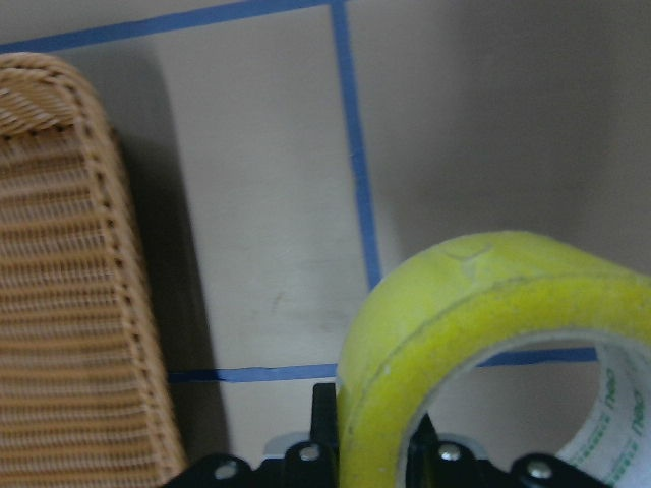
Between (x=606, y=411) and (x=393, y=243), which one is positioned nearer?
(x=606, y=411)

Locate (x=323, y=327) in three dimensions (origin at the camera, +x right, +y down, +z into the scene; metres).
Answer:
(-0.003, 0.055, 0.317)

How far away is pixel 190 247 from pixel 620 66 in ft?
0.926

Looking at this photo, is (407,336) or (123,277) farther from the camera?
(123,277)

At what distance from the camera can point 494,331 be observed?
10.6 centimetres

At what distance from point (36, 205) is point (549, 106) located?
32.5 centimetres

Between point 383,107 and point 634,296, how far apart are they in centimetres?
20.7

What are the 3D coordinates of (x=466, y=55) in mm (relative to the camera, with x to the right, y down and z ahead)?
(80, -111, 274)

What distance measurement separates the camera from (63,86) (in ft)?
0.822

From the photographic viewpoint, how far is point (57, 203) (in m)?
0.304

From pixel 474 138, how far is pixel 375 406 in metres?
0.211

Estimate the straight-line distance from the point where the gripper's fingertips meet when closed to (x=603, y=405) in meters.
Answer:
0.086

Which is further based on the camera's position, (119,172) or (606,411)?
(119,172)

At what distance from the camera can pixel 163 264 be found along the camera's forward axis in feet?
1.058

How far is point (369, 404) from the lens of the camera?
0.378 feet

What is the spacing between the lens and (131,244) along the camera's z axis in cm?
27.6

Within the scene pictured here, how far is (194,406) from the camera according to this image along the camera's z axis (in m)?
0.340

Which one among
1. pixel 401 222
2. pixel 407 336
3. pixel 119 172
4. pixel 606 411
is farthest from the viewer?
pixel 401 222

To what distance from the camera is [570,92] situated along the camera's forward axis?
27.1cm

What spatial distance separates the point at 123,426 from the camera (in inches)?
12.76

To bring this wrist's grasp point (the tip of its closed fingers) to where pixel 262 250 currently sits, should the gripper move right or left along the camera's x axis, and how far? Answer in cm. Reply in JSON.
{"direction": "left", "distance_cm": 5.6}

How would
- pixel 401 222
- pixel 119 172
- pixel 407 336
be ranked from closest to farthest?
pixel 407 336 < pixel 119 172 < pixel 401 222

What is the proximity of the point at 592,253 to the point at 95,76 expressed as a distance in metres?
0.332

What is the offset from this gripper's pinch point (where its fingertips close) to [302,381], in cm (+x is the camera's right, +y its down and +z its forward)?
(-3.0, 3.6, 16.6)

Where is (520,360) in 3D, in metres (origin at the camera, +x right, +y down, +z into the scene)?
(0.124, 0.074, 0.304)

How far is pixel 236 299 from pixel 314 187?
93mm

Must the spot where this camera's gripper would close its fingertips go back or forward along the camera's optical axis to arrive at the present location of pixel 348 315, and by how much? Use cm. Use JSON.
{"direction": "forward", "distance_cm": 15.3}
